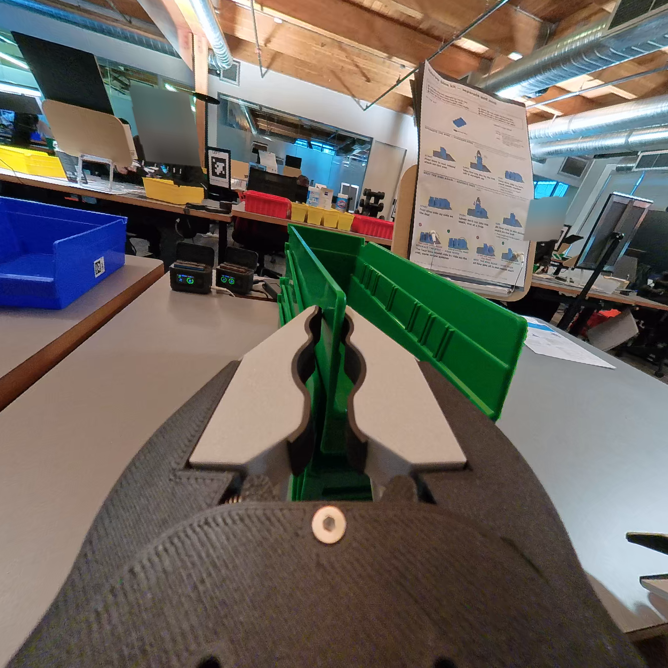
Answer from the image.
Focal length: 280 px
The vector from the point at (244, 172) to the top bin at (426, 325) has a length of 4151 millimeters.
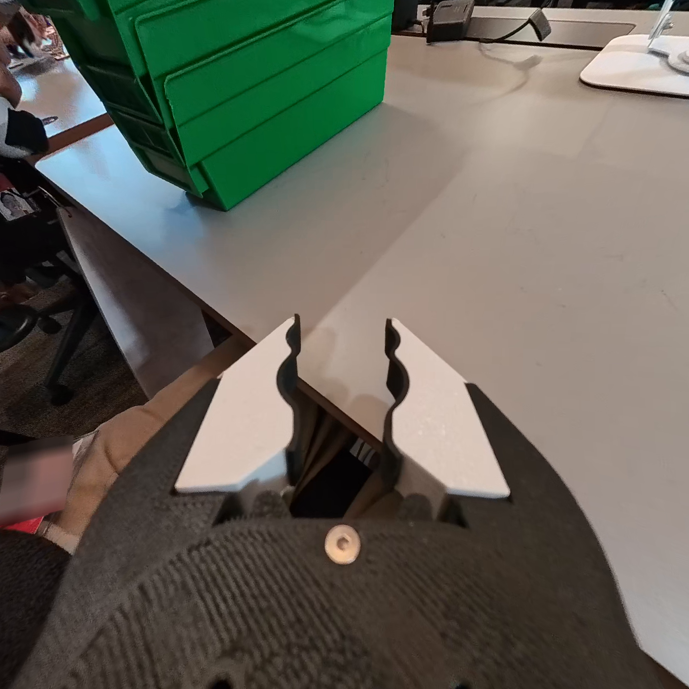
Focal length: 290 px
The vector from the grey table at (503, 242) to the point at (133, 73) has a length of 273 millimeters.
